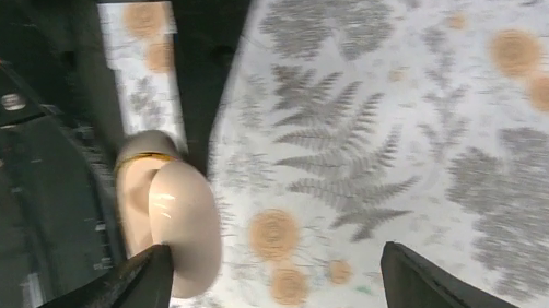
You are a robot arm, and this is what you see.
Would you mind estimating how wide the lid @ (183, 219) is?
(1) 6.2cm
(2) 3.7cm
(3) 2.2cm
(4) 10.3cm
(3)
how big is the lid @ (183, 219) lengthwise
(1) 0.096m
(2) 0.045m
(2)
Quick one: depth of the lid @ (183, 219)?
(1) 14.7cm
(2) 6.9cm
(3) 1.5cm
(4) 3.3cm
(1)
